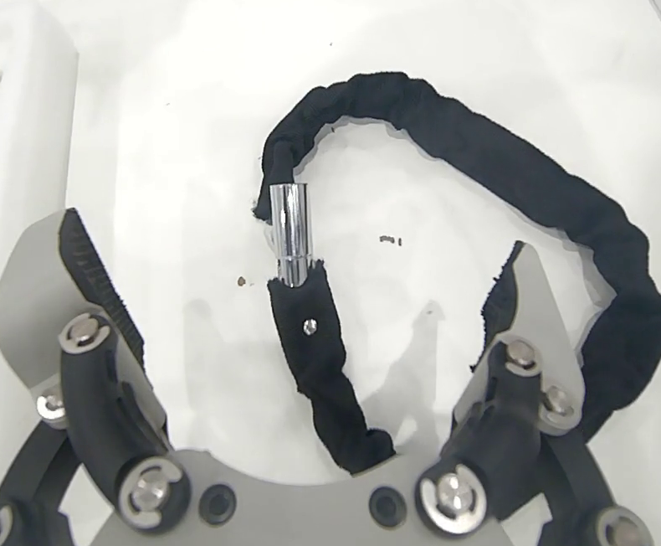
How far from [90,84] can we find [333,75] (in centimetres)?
17.1

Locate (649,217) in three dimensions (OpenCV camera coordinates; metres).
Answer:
(0.172, -0.030, 0.217)

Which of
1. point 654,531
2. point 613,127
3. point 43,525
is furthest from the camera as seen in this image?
point 613,127

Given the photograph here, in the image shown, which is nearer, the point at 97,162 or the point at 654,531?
the point at 654,531

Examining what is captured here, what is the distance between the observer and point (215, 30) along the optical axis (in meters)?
0.260

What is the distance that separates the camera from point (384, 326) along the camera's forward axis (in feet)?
0.683

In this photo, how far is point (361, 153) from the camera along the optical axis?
9.12 inches

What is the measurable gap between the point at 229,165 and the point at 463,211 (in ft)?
0.450

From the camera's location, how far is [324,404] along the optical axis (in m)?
0.183

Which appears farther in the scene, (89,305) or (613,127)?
(613,127)

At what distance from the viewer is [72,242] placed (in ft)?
0.325

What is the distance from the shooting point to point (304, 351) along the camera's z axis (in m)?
0.190

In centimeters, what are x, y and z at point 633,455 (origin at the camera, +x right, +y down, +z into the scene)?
(13.7, 8.2, 19.0)

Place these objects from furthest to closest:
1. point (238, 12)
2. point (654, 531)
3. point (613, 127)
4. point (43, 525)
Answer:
point (238, 12) > point (613, 127) > point (654, 531) > point (43, 525)

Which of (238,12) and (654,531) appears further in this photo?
(238,12)

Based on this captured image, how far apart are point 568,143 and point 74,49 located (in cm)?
33.5

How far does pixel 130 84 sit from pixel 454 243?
0.234 m

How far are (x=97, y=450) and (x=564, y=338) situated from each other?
101 mm

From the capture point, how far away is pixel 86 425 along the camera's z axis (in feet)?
0.242

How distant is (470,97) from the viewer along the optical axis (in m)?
0.238

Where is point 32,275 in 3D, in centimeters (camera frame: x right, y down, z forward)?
(-7.0, 0.1, 8.9)

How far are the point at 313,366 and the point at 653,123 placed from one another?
0.242 meters

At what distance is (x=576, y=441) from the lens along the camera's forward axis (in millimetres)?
86
